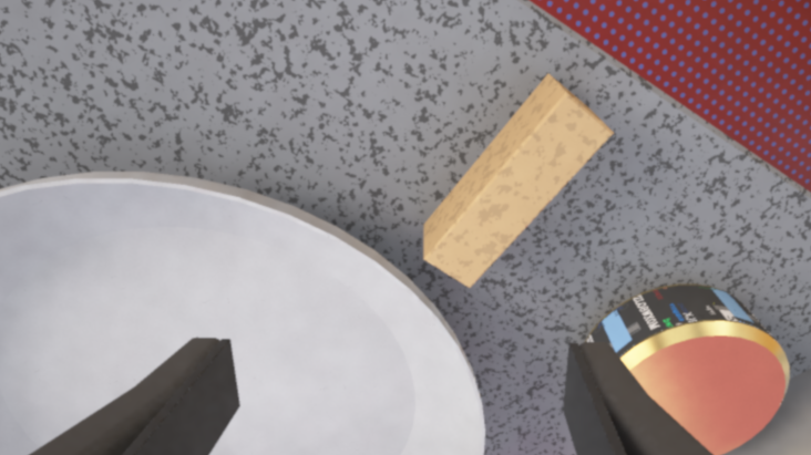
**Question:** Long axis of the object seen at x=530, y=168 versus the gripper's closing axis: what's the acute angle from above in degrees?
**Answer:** 53 degrees.

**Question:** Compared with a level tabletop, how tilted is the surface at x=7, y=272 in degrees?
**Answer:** 20 degrees.

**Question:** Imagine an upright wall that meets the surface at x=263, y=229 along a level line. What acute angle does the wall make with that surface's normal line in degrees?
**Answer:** 20 degrees.

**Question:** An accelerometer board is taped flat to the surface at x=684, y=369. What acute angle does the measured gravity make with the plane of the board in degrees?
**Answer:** 90 degrees.

